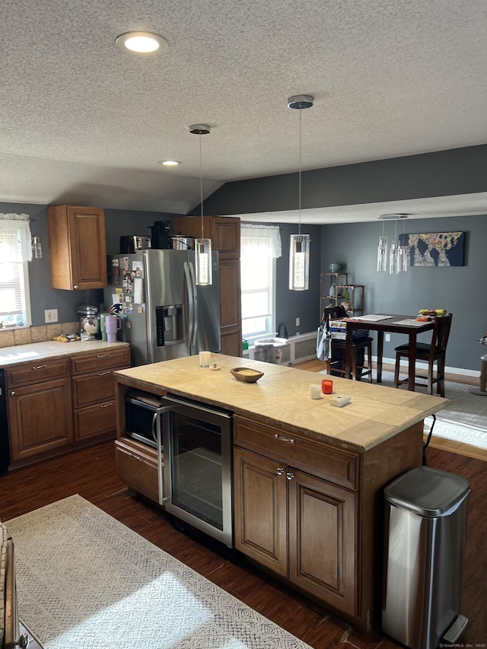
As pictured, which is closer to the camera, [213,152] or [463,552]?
[463,552]

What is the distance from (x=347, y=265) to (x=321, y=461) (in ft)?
19.5

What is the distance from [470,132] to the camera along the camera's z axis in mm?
2859

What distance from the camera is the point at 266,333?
24.0ft

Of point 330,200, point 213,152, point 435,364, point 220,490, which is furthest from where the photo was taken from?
point 435,364

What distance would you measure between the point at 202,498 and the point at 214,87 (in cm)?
214

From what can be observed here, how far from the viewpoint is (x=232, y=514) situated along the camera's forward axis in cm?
260

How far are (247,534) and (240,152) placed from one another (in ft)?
8.13

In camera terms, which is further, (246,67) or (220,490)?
(220,490)

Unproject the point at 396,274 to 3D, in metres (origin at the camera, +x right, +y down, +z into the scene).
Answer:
(2.26, -0.74, 7.18)

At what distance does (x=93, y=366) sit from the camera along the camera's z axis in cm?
429

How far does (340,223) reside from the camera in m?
7.65

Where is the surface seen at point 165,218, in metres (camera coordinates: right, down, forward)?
(-0.87, -1.18, 5.45)

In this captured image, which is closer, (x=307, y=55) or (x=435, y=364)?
(x=307, y=55)

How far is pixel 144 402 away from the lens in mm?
3141

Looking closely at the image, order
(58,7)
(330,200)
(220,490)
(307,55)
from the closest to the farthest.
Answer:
(58,7), (307,55), (220,490), (330,200)

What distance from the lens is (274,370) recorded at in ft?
10.9

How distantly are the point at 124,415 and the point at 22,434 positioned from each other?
3.61 feet

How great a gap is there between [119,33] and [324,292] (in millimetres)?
6818

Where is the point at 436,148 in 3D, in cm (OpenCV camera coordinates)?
(132, -120, 333)

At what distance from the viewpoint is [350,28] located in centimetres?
151

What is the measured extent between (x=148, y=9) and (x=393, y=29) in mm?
746

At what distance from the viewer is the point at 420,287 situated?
7023 millimetres
